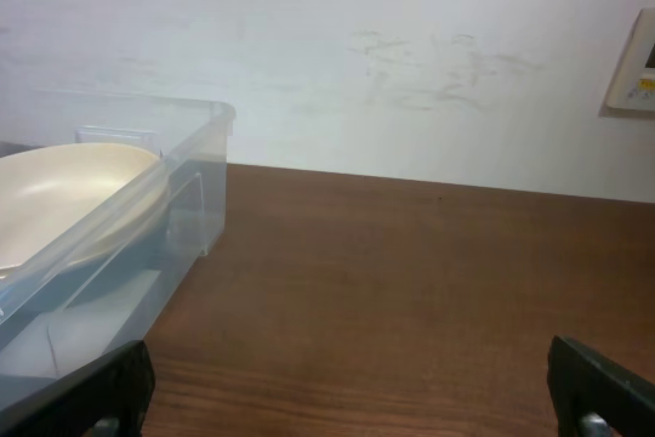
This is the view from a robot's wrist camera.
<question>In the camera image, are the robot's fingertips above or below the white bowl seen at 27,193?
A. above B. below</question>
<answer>B.</answer>
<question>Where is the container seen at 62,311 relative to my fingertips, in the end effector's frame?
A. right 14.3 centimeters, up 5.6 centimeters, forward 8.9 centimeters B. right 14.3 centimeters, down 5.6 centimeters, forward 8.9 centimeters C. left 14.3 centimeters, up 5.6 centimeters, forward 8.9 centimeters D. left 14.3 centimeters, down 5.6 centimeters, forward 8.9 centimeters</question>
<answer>D.</answer>
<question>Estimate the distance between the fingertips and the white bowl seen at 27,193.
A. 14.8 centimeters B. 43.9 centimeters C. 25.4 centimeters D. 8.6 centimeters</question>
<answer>B.</answer>
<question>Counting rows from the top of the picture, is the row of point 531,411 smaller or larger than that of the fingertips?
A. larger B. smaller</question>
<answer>A.</answer>
